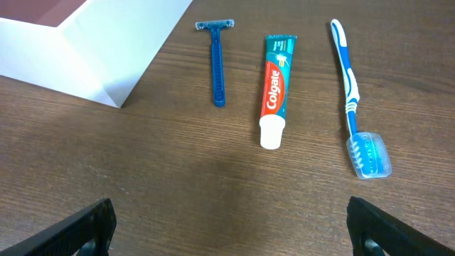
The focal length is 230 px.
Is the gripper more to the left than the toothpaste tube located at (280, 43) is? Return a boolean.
True
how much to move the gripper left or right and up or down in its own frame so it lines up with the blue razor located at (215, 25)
Left by 1.3 centimetres, up by 6.8 centimetres
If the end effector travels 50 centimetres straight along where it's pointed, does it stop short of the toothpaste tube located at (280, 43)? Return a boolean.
False
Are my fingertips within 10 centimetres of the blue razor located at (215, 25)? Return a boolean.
False
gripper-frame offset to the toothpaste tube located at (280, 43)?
Right by 5.9 centimetres, up by 5.0 centimetres, forward by 19.4 centimetres
